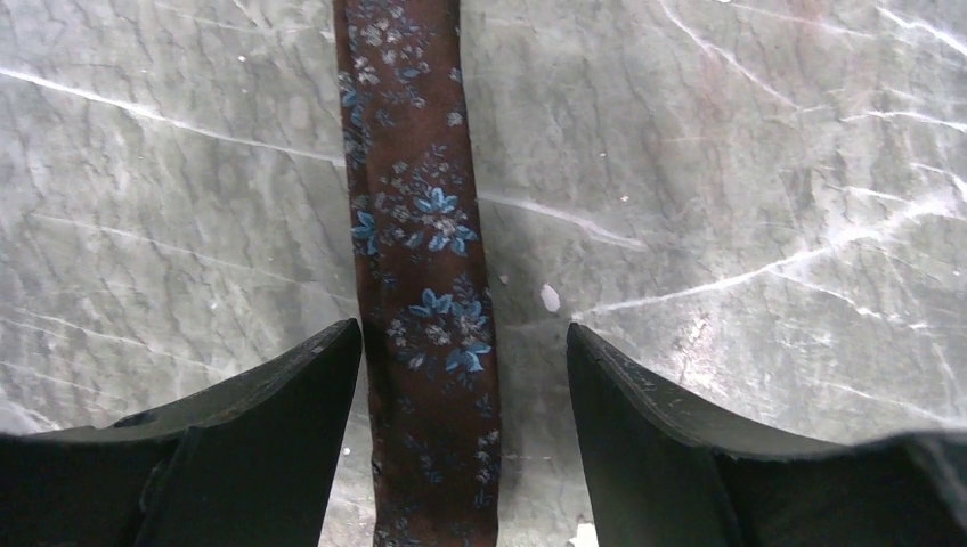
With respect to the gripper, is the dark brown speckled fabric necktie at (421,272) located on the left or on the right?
left
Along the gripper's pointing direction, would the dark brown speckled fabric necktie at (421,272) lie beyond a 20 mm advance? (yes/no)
no
